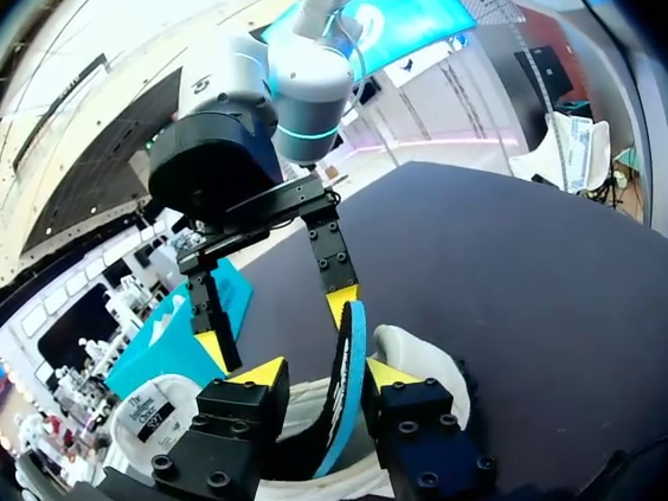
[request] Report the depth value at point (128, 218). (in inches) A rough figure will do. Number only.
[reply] 218
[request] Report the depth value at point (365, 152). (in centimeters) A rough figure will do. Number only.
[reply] 565
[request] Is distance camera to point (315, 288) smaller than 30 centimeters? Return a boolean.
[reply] false
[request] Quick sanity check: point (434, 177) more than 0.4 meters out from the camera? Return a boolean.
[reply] true
